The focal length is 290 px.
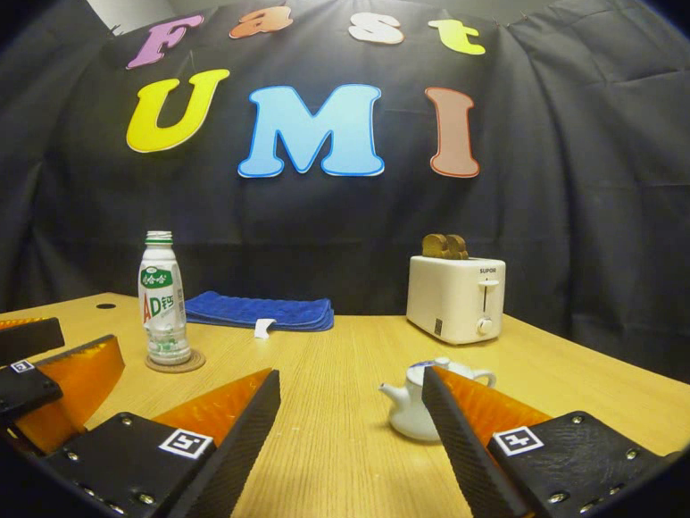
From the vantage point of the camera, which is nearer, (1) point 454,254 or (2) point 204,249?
(1) point 454,254

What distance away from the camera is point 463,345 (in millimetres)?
443

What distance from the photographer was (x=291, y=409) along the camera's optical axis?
25.2cm

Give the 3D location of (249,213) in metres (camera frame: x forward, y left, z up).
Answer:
(0.638, 0.226, 0.123)

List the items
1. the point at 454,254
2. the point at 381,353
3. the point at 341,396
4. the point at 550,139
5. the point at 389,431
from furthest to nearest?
the point at 550,139 > the point at 454,254 > the point at 381,353 > the point at 341,396 > the point at 389,431

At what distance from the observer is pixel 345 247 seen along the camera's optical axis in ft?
2.176

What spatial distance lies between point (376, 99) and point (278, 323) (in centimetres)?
66.3

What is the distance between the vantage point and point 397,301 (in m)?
0.684

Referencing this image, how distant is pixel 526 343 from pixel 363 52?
940mm

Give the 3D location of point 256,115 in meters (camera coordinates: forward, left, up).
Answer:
(0.619, 0.228, 0.417)

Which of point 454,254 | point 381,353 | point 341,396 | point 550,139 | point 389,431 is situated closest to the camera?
point 389,431

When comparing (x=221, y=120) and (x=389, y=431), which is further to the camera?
(x=221, y=120)

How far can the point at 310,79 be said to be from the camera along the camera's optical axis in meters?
0.629

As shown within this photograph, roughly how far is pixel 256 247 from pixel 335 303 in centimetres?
24.1

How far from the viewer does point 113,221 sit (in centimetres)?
59.8

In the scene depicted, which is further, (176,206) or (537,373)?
(176,206)

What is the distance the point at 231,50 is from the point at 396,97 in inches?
22.20

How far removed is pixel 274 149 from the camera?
24.66 inches

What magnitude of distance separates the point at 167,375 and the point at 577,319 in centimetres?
82.3

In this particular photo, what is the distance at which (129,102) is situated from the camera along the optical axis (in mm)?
558

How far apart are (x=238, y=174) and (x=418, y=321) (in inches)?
21.98

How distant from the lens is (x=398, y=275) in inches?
26.66

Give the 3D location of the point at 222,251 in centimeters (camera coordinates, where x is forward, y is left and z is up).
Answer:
(64.8, 29.8, 2.0)
